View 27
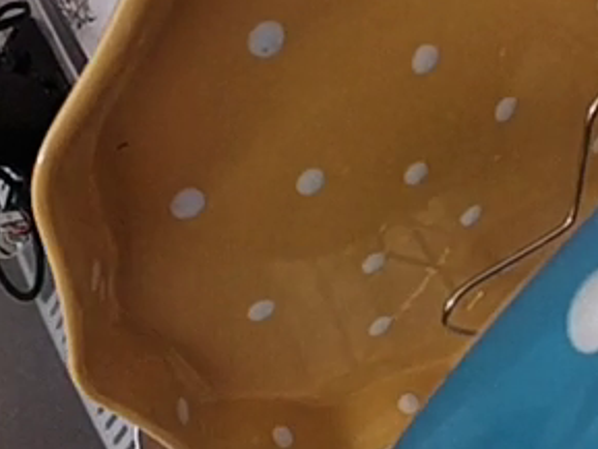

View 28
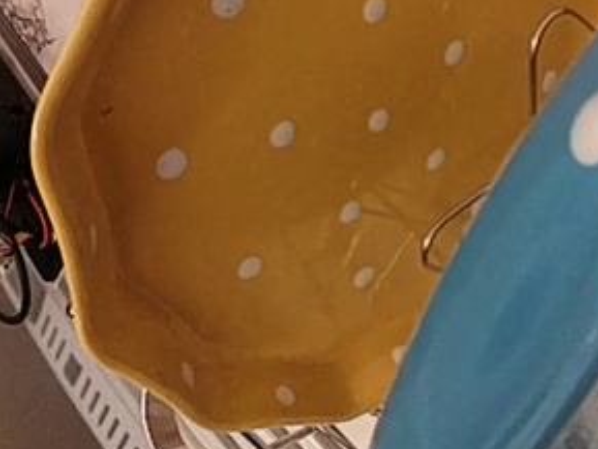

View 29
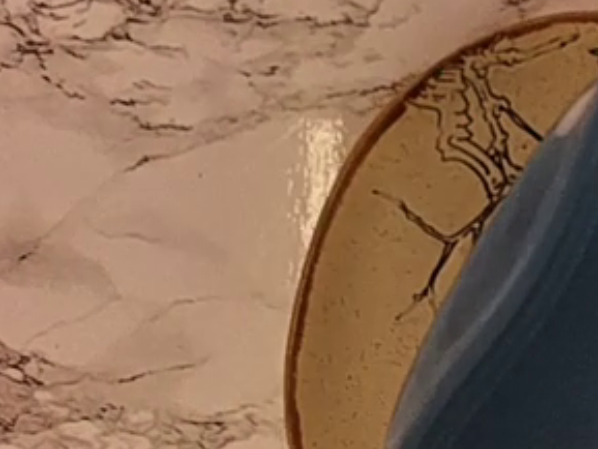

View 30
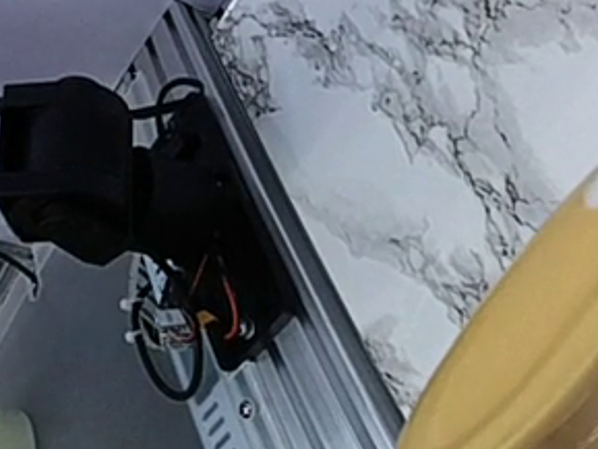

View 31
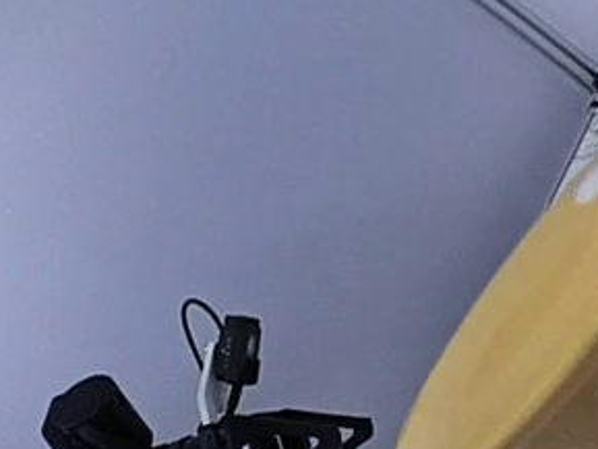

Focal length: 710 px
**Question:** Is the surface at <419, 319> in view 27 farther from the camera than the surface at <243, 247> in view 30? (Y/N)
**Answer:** N

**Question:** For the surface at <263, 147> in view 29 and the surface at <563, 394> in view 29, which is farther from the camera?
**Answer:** surface at <263, 147> in view 29

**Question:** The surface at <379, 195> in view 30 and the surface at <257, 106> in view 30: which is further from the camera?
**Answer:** surface at <257, 106> in view 30

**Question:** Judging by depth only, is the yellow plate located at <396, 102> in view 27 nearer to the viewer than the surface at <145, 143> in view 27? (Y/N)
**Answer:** N

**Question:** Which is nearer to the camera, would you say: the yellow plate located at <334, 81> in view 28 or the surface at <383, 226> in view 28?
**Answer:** yellow plate located at <334, 81> in view 28

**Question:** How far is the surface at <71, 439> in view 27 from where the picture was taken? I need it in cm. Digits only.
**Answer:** 43.0

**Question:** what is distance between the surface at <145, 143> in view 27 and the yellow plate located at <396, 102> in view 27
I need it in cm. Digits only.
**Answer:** 5.6

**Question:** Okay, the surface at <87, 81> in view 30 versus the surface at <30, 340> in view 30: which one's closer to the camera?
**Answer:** surface at <87, 81> in view 30

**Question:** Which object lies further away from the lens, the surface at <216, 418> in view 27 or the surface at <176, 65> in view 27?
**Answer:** surface at <216, 418> in view 27

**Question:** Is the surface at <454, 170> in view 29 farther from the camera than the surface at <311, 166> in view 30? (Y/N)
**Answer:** N

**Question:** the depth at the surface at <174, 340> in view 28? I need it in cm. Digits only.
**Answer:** 17.3

